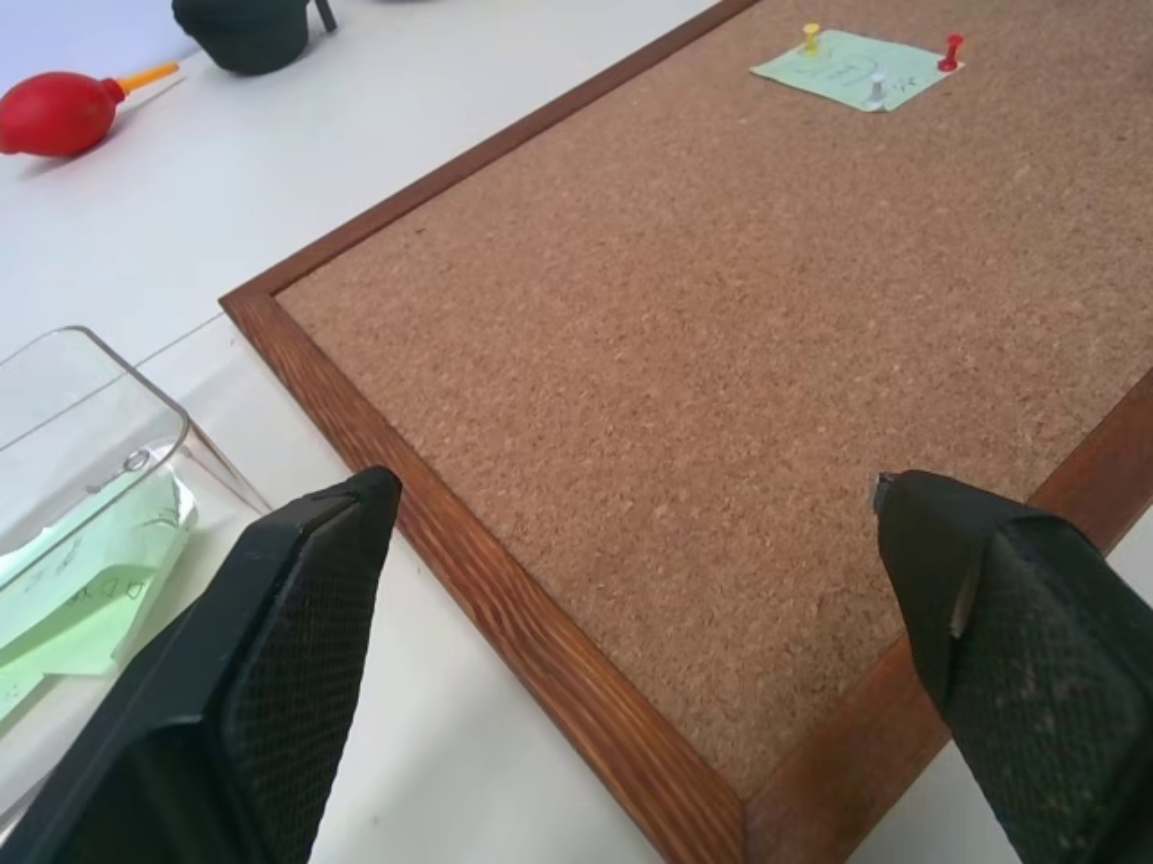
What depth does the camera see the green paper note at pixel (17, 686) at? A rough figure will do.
Approx. 8 in.
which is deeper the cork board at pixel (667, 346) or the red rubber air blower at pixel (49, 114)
The red rubber air blower.
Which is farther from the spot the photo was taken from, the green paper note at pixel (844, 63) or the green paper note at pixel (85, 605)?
The green paper note at pixel (844, 63).
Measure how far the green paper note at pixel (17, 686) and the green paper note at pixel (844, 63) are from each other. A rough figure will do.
Approx. 15 in.
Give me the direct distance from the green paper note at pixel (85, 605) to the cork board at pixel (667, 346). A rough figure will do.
Approx. 7 in.
